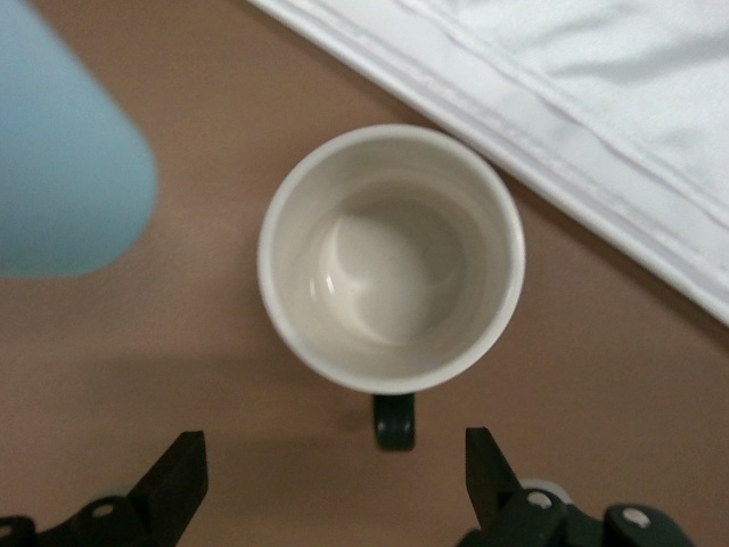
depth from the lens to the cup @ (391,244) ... 231 millimeters.
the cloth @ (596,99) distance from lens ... 242 millimeters.
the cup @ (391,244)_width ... 110 millimeters.
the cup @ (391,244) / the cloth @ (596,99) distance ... 140 millimeters.
